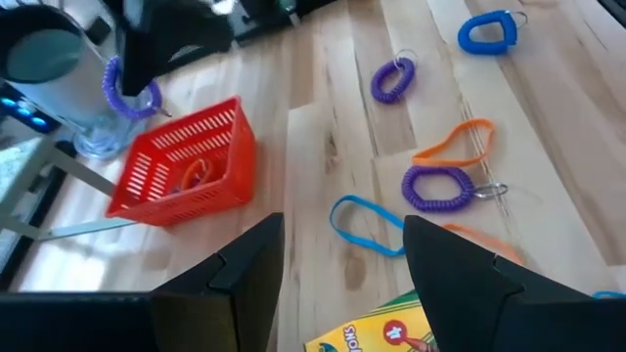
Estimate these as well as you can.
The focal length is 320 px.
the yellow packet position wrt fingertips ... 30mm to the right; 109mm down; 62mm forward.
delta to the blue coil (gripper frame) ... 165mm to the right; 86mm up; 255mm forward.
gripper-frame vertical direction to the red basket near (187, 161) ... Down.
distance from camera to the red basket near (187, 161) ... 403mm.
